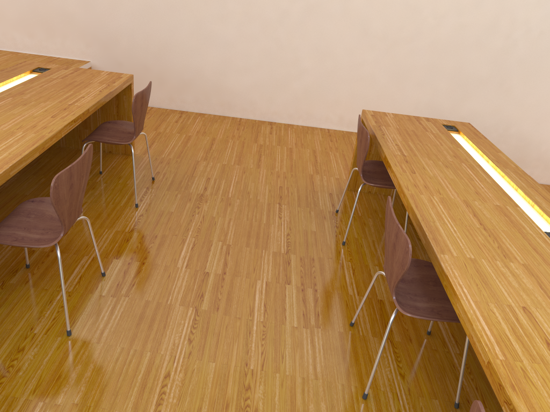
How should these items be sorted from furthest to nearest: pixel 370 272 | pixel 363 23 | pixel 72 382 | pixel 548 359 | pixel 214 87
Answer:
pixel 214 87 → pixel 363 23 → pixel 370 272 → pixel 72 382 → pixel 548 359

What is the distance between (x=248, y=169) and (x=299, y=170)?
413mm

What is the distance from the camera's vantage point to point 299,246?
2752 mm

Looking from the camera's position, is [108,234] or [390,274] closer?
[390,274]

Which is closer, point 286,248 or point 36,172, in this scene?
point 286,248

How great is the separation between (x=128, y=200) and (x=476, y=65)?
3.47 metres

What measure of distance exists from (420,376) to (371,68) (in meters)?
3.29

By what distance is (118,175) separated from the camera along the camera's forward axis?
3295mm

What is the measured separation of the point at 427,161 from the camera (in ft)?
8.22

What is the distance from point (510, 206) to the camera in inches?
83.1

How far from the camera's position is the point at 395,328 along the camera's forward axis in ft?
7.27

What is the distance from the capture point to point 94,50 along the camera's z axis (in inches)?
178

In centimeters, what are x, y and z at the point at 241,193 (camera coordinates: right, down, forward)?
(-23, -8, 327)

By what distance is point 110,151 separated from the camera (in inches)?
142

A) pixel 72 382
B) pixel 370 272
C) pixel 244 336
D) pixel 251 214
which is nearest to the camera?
pixel 72 382

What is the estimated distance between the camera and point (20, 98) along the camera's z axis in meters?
2.62

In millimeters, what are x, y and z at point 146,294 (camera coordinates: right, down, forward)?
(-596, 411, 2217)

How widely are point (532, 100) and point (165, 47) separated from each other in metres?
3.58

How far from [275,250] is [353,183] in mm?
1087

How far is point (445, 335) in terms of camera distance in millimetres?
2212

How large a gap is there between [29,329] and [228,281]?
890mm

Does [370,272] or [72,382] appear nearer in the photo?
[72,382]

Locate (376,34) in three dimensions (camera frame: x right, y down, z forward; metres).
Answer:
(0.94, -1.59, 4.40)
